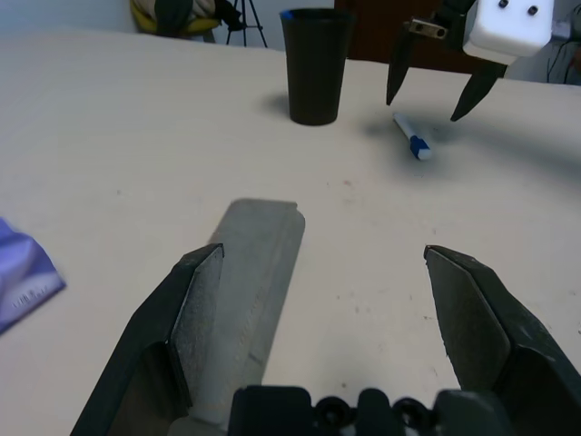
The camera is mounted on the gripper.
Could you figure out which of the surface at (306, 172) and the surface at (407, 112) is farther away?
1. the surface at (306, 172)
2. the surface at (407, 112)
-> 2. the surface at (407, 112)
Could you figure out which of the surface at (421, 310) and the surface at (382, 93) is farther away?
1. the surface at (382, 93)
2. the surface at (421, 310)
-> 1. the surface at (382, 93)
Could you figure out which of the surface at (251, 121) and the surface at (270, 66) is farther away?
1. the surface at (270, 66)
2. the surface at (251, 121)
-> 1. the surface at (270, 66)
What is the depth value of the surface at (106, 83)?
1. 108 cm
2. 56 cm
-> 2. 56 cm
Report the point-to-point distance between the surface at (270, 66) and the surface at (106, 83).
1. 54 cm
2. 226 cm
3. 111 cm
4. 27 cm
-> 4. 27 cm
From the surface at (251, 121), how far is the surface at (407, 112)?
1. 11 cm
2. 20 cm
-> 2. 20 cm
